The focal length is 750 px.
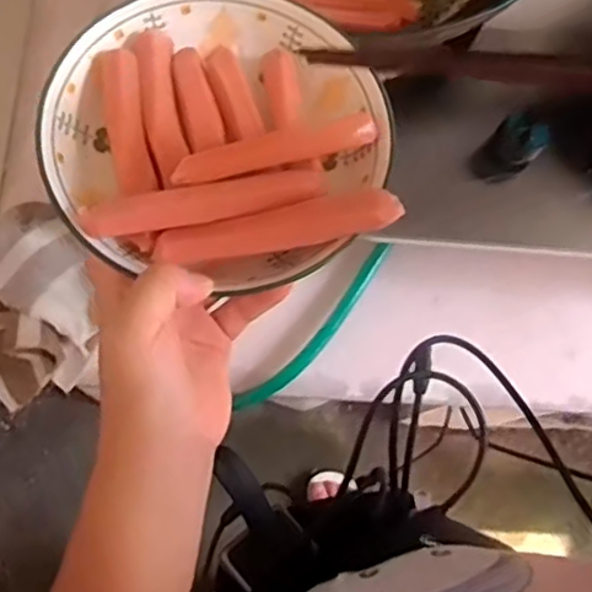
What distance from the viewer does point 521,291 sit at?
27.30 inches

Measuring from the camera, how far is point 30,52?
737 mm

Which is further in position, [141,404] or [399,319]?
[399,319]

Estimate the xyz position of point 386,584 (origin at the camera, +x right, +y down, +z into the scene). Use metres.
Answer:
(0.050, 0.159, 0.434)

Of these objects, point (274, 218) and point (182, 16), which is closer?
point (274, 218)

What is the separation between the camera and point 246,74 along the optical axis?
425 mm

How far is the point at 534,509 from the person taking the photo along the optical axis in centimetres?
138.7

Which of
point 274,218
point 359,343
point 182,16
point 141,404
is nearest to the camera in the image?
point 141,404

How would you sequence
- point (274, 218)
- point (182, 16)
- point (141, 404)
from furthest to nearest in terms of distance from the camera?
1. point (182, 16)
2. point (274, 218)
3. point (141, 404)

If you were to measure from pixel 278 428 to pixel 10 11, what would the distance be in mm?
902

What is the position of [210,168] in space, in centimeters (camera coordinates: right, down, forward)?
(-4.3, -6.5, 37.6)

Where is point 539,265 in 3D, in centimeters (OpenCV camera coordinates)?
(22.6, -2.9, 70.1)

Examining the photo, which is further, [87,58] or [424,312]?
[424,312]

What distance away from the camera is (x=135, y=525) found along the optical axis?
34.4 centimetres

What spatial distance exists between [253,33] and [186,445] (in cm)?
23.6

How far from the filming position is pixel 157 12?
0.414 metres

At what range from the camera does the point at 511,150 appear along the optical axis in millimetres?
596

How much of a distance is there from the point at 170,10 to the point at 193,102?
0.060m

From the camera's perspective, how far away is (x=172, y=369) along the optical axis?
34.2 cm

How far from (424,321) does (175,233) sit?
367 mm

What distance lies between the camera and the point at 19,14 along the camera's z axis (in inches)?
29.28

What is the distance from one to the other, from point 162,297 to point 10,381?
382 mm

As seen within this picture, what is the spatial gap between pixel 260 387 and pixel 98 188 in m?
0.308
